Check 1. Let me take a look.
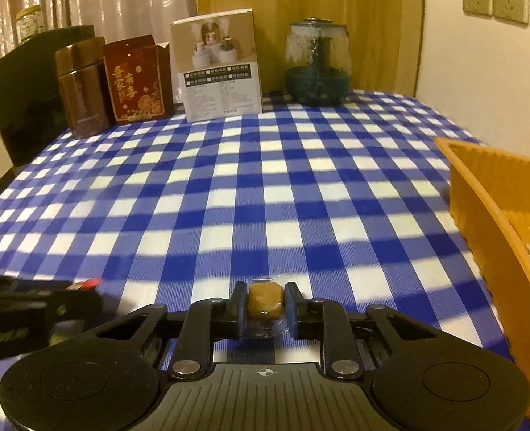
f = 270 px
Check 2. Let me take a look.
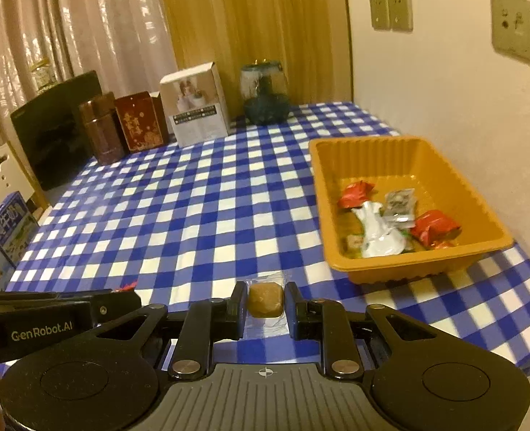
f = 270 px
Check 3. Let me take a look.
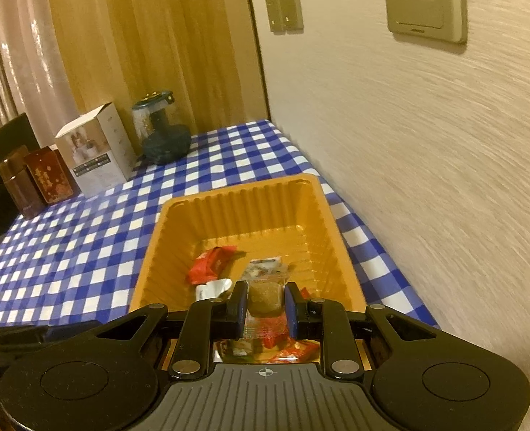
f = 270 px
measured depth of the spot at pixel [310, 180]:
14 in.
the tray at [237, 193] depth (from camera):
14 in.
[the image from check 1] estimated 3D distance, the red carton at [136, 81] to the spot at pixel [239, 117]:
8 in.
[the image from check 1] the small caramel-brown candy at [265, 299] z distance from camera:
5 in.
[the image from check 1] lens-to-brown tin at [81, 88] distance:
15 in.
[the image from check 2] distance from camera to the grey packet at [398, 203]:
13 in.
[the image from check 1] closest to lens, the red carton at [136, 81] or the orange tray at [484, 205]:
The orange tray.
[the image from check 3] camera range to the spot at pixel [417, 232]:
10 in.
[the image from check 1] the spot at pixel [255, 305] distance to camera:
5 in.
